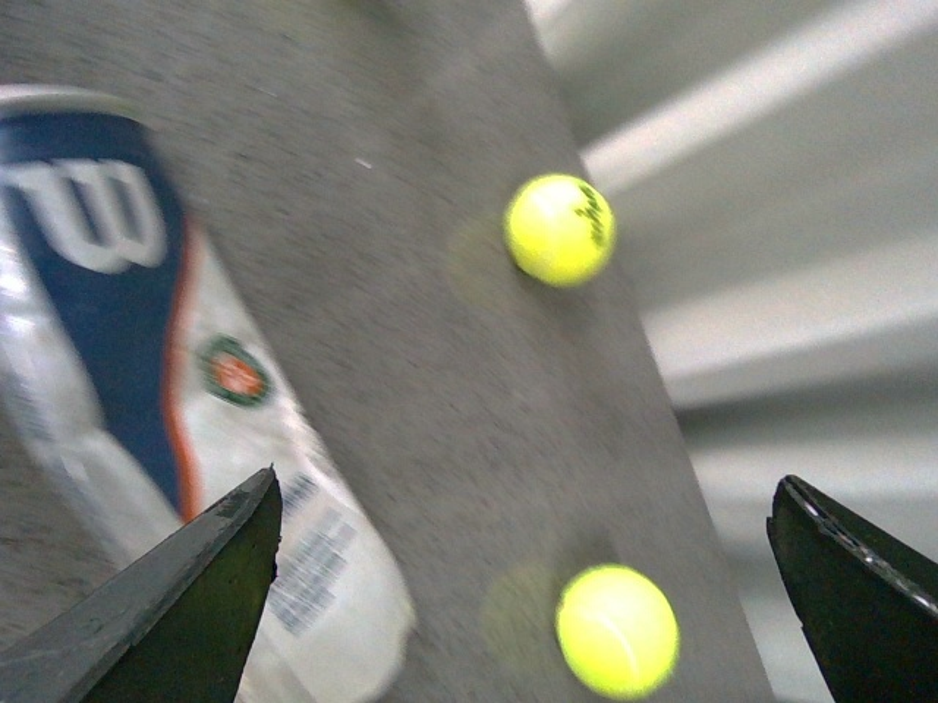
how far up or down should you move the gripper, in its own frame, to line up on the ball located at (617,626)?
[A] down 0.206 m
[B] up 0.206 m
A
I need to line up with the ball located at (617,626). How far sideways?
[A] right 0.070 m
[B] left 0.070 m
A
Along the direction of approach, how far does the ball located at (617,626) lie ahead of the tips?
[A] 0.516 m
[B] 0.248 m
[C] 0.119 m
C
